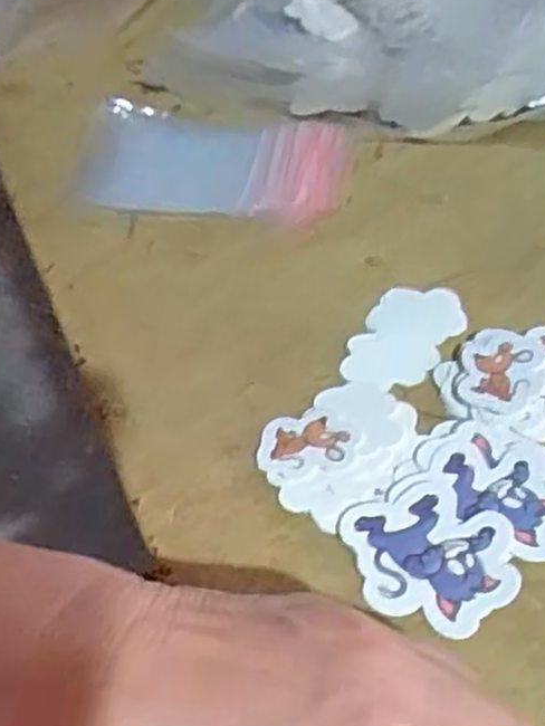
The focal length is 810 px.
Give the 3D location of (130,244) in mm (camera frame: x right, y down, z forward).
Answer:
(-70, -56, 417)

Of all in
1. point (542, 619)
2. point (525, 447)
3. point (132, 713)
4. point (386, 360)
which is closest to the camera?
point (132, 713)

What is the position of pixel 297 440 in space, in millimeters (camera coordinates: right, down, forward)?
(10, 31, 319)

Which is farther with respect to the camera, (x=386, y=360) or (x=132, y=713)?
(x=386, y=360)

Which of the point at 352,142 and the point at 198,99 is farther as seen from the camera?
the point at 198,99

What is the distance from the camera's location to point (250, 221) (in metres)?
0.415

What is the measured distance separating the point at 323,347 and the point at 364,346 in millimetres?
18

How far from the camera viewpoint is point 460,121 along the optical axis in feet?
1.471

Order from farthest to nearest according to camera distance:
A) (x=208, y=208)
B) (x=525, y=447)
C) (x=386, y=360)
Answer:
(x=208, y=208)
(x=386, y=360)
(x=525, y=447)

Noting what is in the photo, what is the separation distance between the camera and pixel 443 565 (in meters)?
0.276

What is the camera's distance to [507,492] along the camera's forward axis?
0.295m

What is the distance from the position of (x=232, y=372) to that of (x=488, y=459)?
4.49 inches

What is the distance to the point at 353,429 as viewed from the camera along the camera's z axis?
31.7cm

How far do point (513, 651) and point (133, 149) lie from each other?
33.0cm

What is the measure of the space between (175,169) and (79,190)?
0.167 ft

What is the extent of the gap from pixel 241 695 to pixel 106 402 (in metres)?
0.187

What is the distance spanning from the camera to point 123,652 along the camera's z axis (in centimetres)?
18.3

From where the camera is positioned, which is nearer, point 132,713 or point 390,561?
point 132,713

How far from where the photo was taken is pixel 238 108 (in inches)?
19.07

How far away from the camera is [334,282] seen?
385 millimetres

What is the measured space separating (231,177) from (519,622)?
10.56 inches

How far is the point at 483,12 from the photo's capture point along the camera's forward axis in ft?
1.599

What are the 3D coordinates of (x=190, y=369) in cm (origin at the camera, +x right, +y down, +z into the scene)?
(-3.5, 0.4, 35.8)
